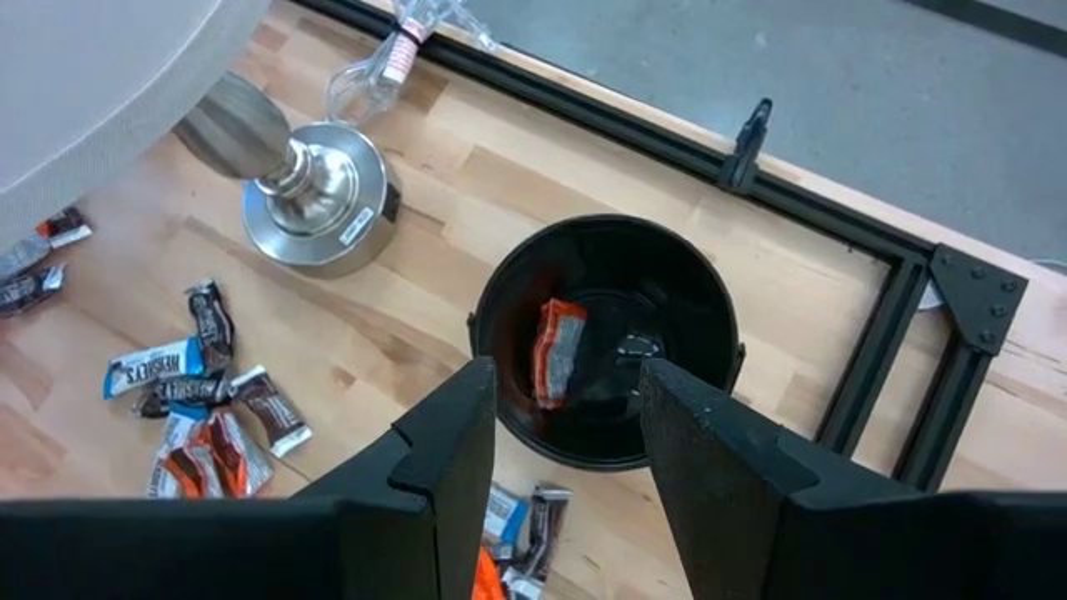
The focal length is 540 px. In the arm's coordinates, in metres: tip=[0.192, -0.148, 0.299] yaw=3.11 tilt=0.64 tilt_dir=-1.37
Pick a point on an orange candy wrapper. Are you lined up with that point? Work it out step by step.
Orange candy wrapper: pixel (564, 315)
Where the gripper would land if lowered vertically: (616, 426)
Error right in the image ≈ -0.036 m
Error up in the image ≈ 0.081 m
Image right, in the arm's axes = (cos(yaw), sin(yaw)) = (cos(3.11), sin(3.11)) = (-1.000, 0.032)
Image up, in the arm's axes = (-sin(yaw), cos(yaw)) = (-0.032, -1.000)
Move = error right × image right + error up × image up = -0.036 × (-1.000, 0.032) + 0.081 × (-0.032, -1.000) = (0.033, -0.082) m
Goal = tip + move = (0.192, -0.148) + (0.033, -0.082) = (0.225, -0.230) m
Length of the move = √(0.033² + (-0.082)²) = 0.088 m
Lined up (within 0.02 m)? 0.088 ≥ 0.02, so no
